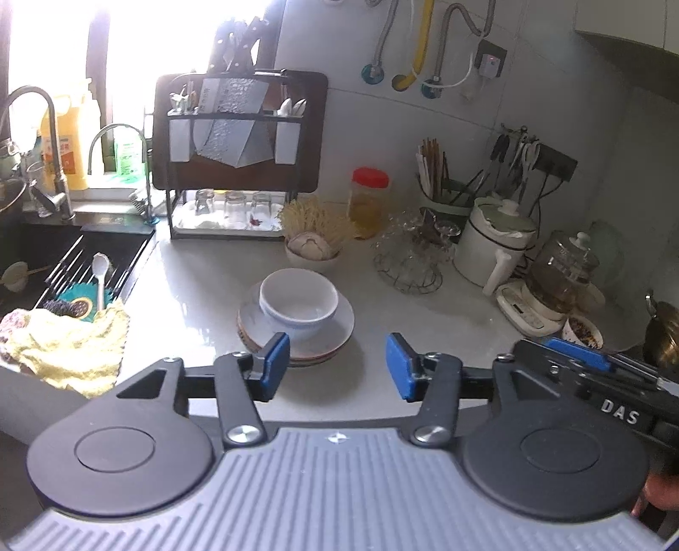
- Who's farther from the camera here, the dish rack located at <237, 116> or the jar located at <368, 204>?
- The jar is deeper.
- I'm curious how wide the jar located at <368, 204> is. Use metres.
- 0.10 metres
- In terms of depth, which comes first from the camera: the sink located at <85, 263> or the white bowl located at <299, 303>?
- Should be the white bowl.
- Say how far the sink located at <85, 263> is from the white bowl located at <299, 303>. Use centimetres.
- It's about 61 centimetres.
